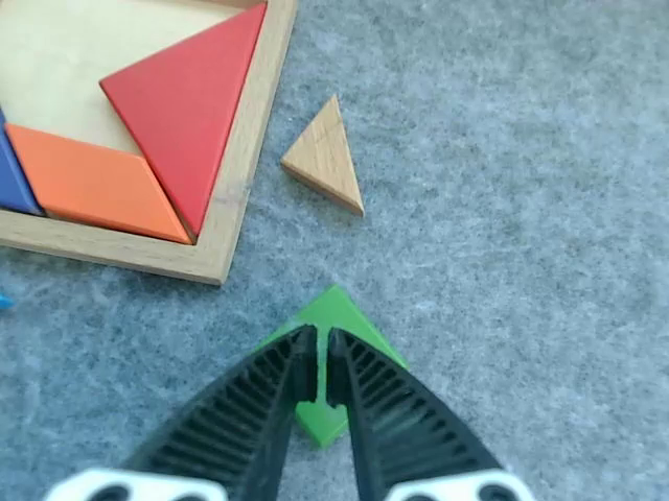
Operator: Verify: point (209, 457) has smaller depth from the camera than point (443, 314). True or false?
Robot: true
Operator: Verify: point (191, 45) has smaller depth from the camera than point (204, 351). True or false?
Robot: false
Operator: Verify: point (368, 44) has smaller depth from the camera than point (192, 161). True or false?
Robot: false
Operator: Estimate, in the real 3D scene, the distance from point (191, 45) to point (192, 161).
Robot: The distance from point (191, 45) to point (192, 161) is 4.6 cm.
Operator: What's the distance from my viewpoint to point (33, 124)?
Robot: The distance from the camera to point (33, 124) comes out to 16.6 cm.
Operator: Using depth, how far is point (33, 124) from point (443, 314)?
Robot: The actual distance between point (33, 124) and point (443, 314) is close to 15.7 cm.
